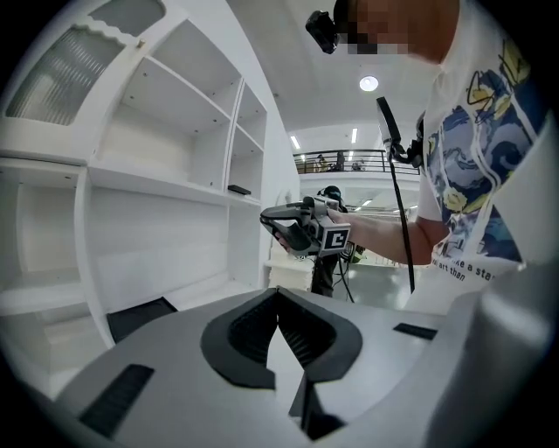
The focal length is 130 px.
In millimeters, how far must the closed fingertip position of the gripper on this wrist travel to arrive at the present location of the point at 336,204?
286

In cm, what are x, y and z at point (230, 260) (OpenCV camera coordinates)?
(-32.8, 25.5, 85.0)

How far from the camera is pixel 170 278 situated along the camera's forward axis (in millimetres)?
472

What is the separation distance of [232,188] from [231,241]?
449 mm

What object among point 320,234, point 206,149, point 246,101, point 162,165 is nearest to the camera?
point 320,234

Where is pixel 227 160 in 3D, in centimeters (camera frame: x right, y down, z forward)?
(-20.5, -25.1, 48.3)

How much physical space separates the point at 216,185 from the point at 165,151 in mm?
295

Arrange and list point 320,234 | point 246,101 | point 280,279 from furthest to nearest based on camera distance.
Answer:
point 280,279
point 246,101
point 320,234

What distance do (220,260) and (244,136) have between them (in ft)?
2.416

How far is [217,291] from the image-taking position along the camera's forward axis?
665 mm

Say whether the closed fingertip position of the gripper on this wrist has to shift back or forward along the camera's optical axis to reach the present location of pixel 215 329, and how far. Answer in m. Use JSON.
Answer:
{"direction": "back", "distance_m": 0.060}

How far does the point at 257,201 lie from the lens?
738mm

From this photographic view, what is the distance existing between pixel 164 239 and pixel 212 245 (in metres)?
0.289

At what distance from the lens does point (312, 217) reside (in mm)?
286

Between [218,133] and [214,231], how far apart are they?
1.716 feet

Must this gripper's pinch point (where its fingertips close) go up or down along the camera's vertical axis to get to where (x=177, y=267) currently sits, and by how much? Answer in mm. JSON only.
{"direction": "down", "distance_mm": 154}

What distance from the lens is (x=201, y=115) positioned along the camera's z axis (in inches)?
16.50

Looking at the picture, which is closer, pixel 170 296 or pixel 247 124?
pixel 170 296

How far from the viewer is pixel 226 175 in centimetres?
48.5

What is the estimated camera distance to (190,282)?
1.866 ft

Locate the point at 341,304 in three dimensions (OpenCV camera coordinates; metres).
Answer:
(0.041, 0.053, 0.073)

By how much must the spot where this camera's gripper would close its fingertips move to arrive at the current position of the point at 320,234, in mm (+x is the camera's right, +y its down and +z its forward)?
(75, -29, 145)

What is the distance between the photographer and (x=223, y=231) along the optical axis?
80.5 centimetres

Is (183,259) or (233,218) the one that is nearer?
(183,259)

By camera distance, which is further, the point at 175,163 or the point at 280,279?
the point at 280,279

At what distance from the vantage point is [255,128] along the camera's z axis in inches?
30.58

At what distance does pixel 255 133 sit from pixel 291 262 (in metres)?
1.247
